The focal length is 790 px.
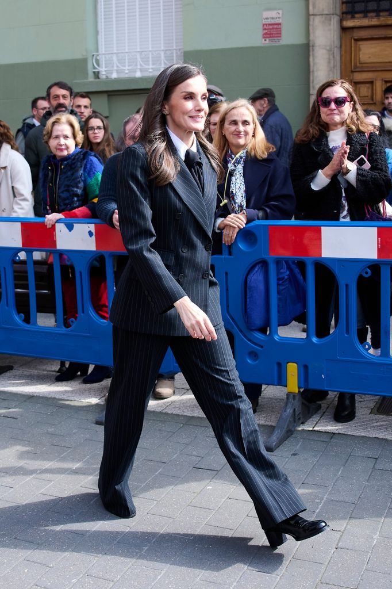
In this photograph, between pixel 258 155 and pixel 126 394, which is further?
pixel 258 155

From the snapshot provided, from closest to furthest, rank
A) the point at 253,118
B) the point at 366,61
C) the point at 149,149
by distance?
the point at 149,149
the point at 253,118
the point at 366,61

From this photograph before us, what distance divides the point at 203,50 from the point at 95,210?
18.7ft

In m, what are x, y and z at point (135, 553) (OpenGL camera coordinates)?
(-0.26, -1.11, -3.41)

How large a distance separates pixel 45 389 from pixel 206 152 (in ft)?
8.97

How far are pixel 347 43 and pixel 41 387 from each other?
6.78 m

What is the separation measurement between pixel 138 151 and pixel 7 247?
9.12 ft

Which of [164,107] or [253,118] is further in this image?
[253,118]

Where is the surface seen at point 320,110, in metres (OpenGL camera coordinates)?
(0.78, 1.16, -5.01)

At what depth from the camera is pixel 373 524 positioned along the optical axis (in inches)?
141

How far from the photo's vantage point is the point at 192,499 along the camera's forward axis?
3.89 meters

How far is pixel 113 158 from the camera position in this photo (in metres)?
5.03

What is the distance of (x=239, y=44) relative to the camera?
10414 millimetres

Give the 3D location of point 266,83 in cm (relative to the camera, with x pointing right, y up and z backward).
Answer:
(93, 275, -1038)

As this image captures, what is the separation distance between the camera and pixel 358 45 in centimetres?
1028

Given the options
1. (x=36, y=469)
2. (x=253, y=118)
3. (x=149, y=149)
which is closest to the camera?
(x=149, y=149)

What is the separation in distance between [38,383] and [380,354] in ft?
8.26

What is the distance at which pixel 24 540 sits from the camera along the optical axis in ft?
11.6

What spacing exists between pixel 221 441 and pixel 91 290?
2480mm

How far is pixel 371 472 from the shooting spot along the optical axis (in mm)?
4129

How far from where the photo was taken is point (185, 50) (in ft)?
35.4

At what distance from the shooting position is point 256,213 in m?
4.87
